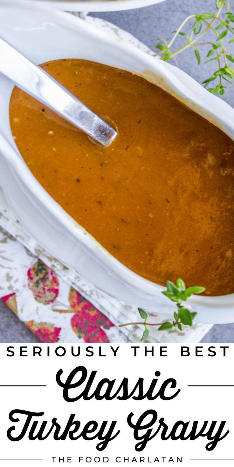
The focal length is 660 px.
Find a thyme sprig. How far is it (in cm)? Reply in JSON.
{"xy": [179, 315], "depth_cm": 38.2}
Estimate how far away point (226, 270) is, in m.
0.429
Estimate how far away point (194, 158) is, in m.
0.429
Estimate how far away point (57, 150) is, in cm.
42.7
